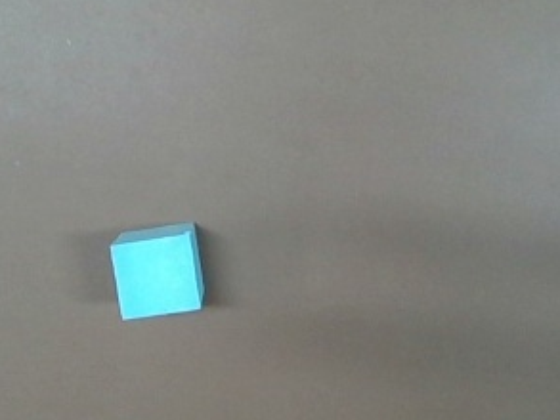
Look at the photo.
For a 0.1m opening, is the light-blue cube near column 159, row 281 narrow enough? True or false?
true

